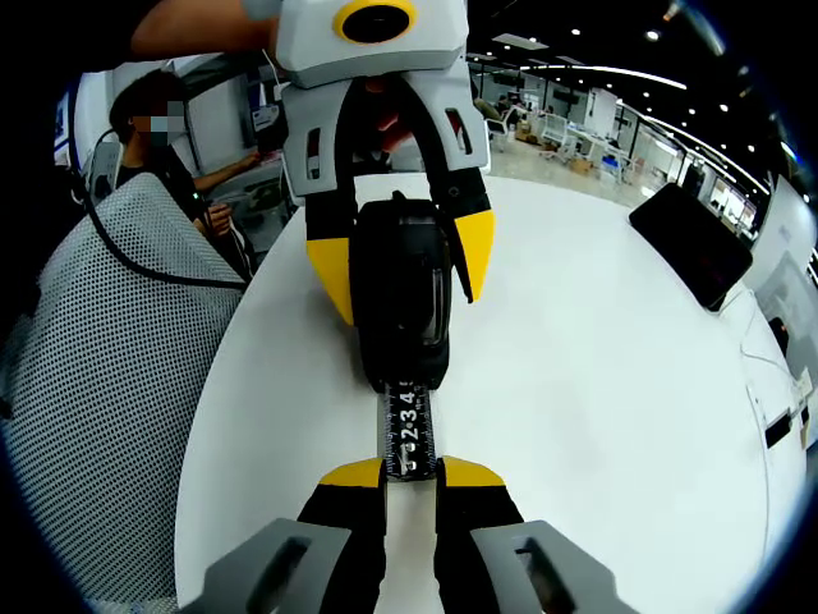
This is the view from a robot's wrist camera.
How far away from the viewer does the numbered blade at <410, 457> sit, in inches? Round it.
5 in
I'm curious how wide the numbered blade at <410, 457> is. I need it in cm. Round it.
2 cm
